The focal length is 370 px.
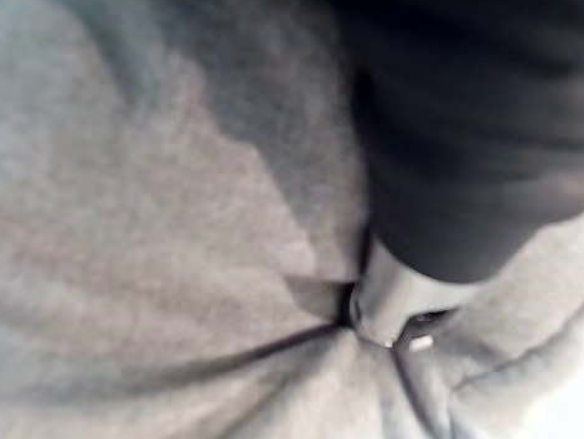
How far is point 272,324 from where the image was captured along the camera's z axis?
0.287 ft

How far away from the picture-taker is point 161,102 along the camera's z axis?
0.223ft

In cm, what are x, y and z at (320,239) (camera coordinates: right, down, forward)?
(0.6, 0.4, 7.8)

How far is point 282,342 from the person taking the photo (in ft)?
0.298

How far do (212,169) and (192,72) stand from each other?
17 mm

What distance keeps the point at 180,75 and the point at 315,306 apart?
0.185 feet

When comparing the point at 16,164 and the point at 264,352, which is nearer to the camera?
the point at 16,164

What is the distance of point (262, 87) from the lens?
2.65 inches

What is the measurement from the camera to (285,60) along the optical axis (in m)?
0.065

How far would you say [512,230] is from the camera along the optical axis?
5.7 cm

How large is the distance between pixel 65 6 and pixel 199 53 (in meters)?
0.021

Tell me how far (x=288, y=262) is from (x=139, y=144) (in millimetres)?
36

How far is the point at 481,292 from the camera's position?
84 mm

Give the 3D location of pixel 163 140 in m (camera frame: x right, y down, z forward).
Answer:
(-0.023, -0.014, 0.070)

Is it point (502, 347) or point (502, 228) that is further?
point (502, 347)

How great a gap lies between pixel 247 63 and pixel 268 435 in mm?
76

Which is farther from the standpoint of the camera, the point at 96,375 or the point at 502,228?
the point at 96,375

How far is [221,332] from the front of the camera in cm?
8.4

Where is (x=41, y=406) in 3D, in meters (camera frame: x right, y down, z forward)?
(-0.045, 0.033, 0.075)

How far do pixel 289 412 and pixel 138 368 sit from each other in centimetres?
3.3

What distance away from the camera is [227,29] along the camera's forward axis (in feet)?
0.211
